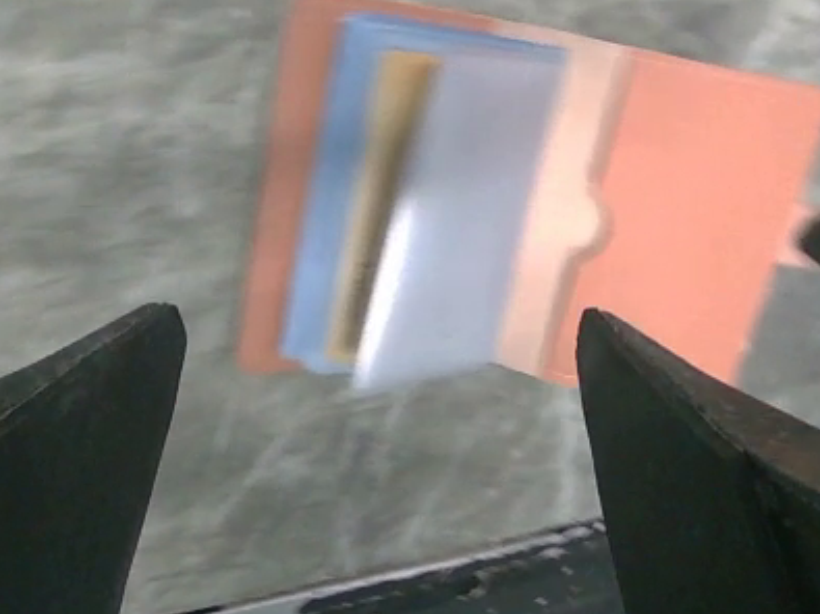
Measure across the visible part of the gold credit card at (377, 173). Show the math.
Actual size ≈ 8.7 cm
Endpoints: (328, 345), (413, 52)
Size in the image = sqrt((413 - 328)^2 + (345 - 52)^2) = 305 px
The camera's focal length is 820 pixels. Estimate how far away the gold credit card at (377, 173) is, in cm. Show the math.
Distance = focal length * actual size / size in the image = 820 * 8.7 / 305 = 23.4 cm
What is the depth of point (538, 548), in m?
0.317
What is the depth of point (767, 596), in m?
0.080
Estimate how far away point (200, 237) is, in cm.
20.8
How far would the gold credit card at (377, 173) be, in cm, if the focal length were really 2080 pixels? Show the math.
Distance = focal length * actual size / size in the image = 2080 * 8.7 / 305 = 59.3 cm
